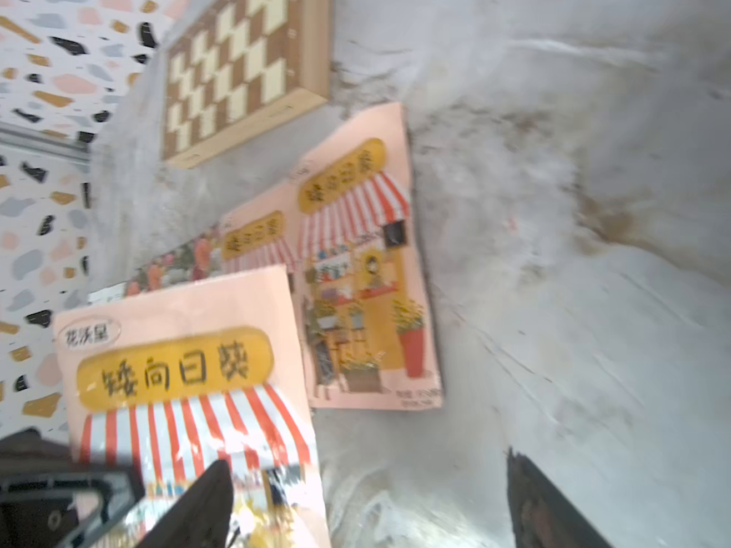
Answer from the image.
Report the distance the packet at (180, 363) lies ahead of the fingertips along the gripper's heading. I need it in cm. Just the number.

5.5

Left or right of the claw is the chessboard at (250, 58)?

left

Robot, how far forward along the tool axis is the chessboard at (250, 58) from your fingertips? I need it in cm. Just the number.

27.0

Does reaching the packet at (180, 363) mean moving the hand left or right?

left

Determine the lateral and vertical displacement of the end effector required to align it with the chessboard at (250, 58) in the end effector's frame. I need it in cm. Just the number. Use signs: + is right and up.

-9.8, 9.3

